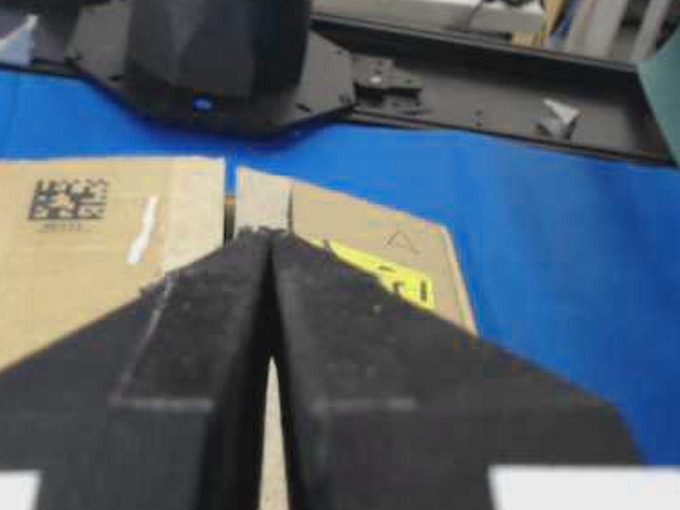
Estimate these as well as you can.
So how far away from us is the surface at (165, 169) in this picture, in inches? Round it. Approx. 20 inches.
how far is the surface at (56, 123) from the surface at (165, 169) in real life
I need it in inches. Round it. Approx. 11 inches.
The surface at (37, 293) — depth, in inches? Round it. Approx. 17 inches.
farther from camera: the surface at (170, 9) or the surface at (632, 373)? The surface at (170, 9).
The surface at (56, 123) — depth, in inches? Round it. Approx. 30 inches.
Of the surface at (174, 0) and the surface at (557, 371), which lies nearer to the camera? The surface at (557, 371).
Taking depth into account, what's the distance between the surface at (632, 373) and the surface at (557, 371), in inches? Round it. Approx. 2 inches.
